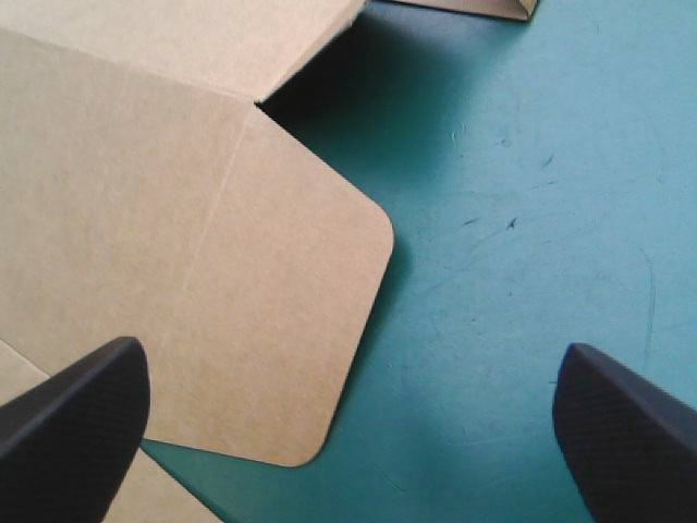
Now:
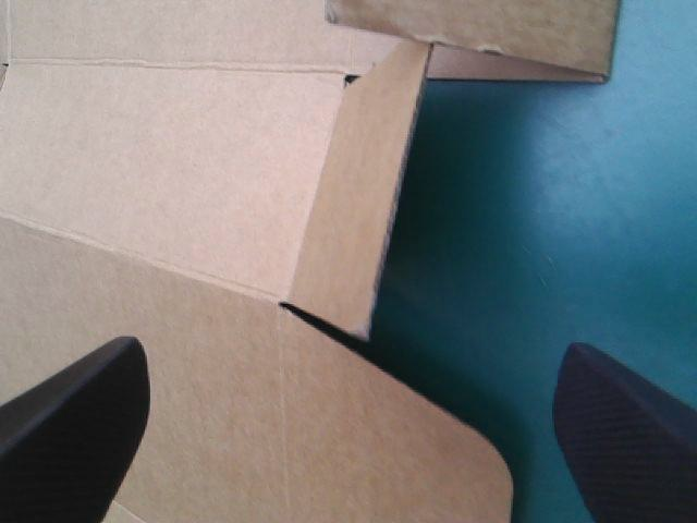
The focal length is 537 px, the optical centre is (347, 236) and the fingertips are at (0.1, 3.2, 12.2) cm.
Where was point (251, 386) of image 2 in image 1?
[196, 175]
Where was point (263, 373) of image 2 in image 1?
[214, 162]
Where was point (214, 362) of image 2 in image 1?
[169, 155]
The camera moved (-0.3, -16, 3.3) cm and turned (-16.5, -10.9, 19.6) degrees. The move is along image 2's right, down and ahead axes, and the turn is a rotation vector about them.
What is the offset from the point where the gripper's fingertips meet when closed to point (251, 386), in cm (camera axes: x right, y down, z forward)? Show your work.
Same point in image 1: (196, 175)
Lens distortion: small
Corrected for the turn = (196, 175) rotated by (16.5, 10.9, -19.6) degrees = (256, 57)
Disparity in y = 57 − 386 = -329 px
Pixels from centre = 57 − 236 = -179 px
Depth = (focal length × move down − pixels from centre × move ahead) ÷ disparity = (537 × (-16) − (-179) × 3.3) ÷ (-329) = (-8592 − (-590.7)) ÷ (-329) = -8001.3 ÷ (-329) = 24.3 cm
Right of the camera = (x − centre x) × depth ÷ focal length = (251 − 347) × 24.3 ÷ 537 = -4.3 cm
Down from the camera = (y − centre y) × depth ÷ focal length = (386 − 236) × 24.3 ÷ 537 = 6.8 cm
From the fingertips = (right, down, depth) − fingertips = (-4.3, 6.8, 24.3) − (0.1, 3.2, 12.2) = (-4.4, 3.6, 12.1) cm
Between the fingers? no
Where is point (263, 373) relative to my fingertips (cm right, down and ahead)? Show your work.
Same point in image 1: (214, 162)
Lens distortion: small
Corrected for the turn = (214, 162) rotated by (16.5, 10.9, -19.6) degrees = (267, 37)
Disparity in y = 37 − 373 = -336 px
Pixels from centre = 37 − 236 = -199 px
Depth = (focal length × move down − pixels from centre × move ahead) ÷ disparity = (537 × (-16) − (-199) × 3.3) ÷ (-336) = (-8592 − (-656.7)) ÷ (-336) = -7935.3 ÷ (-336) = 23.6 cm
Right of the camera = (x − centre x) × depth ÷ focal length = (263 − 347) × 23.6 ÷ 537 = -3.7 cm
Down from the camera = (y − centre y) × depth ÷ focal length = (373 − 236) × 23.6 ÷ 537 = 6.0 cm
From the fingertips = (right, down, depth) − fingertips = (-3.7, 6.0, 23.6) − (0.1, 3.2, 12.2) = (-3.8, 2.8, 11.4) cm
Between the fingers? no
